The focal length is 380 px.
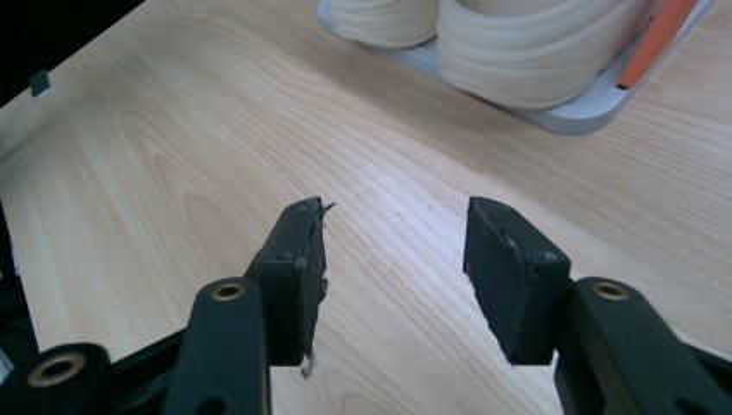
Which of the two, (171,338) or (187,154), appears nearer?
(171,338)

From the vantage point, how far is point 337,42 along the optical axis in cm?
29.9

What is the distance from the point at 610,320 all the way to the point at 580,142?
0.537 feet

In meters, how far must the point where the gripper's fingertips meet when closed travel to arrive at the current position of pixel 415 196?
0.099

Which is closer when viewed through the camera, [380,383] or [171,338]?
[171,338]

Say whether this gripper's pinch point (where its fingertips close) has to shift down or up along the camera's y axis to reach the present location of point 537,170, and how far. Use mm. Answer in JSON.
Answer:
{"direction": "up", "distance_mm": 26}

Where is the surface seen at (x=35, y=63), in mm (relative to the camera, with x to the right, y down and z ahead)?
(-387, -169, 438)

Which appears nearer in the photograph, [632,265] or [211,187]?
[632,265]

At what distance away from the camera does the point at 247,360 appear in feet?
0.177

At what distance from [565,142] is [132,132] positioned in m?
0.329

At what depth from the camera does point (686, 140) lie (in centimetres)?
18.1

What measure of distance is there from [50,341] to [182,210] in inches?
4.33

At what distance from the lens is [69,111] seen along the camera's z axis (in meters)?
0.367

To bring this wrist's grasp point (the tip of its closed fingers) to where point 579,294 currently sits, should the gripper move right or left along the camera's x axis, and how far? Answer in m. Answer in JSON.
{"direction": "right", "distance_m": 0.030}

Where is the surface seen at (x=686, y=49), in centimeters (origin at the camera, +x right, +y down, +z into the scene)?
(17.8, -8.7, 20.6)

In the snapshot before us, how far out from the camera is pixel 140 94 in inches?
13.60

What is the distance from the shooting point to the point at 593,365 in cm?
5.9

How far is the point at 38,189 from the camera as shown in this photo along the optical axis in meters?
0.316

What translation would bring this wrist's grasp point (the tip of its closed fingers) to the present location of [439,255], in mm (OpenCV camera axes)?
(28, 17, 75)

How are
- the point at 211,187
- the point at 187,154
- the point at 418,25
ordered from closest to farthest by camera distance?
1. the point at 418,25
2. the point at 211,187
3. the point at 187,154

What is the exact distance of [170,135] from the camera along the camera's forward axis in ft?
0.986

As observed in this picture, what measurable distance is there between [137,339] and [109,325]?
2.6 cm

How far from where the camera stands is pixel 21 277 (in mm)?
268

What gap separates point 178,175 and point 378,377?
20.4 centimetres

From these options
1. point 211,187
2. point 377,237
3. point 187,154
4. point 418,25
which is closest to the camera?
point 377,237

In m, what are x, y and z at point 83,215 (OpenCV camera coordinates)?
(-0.213, 0.006, 0.282)

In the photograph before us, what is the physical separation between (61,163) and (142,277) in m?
0.175
